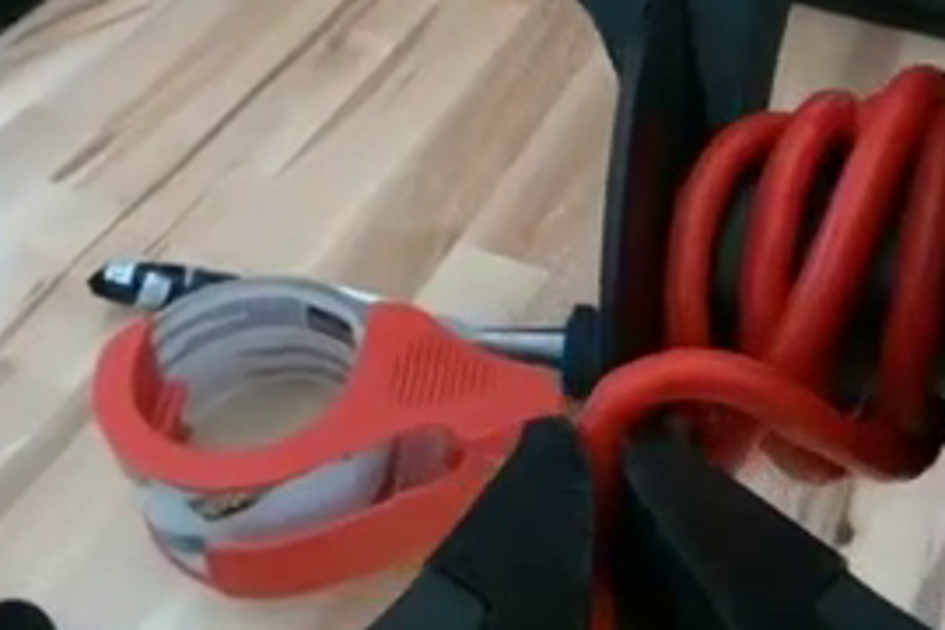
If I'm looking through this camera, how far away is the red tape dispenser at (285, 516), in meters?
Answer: 0.313m.
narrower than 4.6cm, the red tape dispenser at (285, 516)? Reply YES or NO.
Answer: NO.
